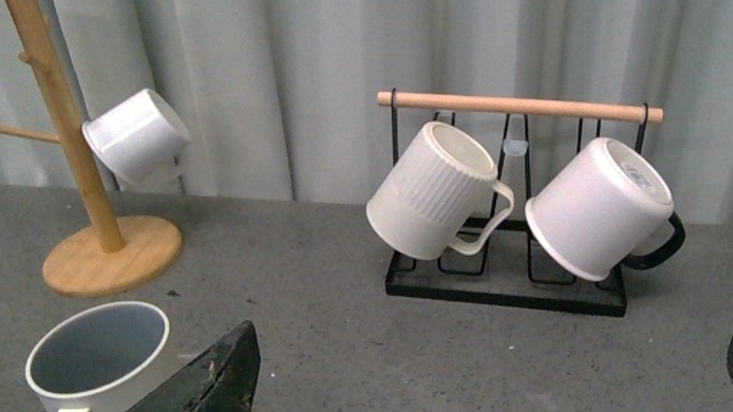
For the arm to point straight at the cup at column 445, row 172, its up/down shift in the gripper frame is 13.5 cm down.
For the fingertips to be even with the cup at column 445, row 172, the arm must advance 33.4 cm.
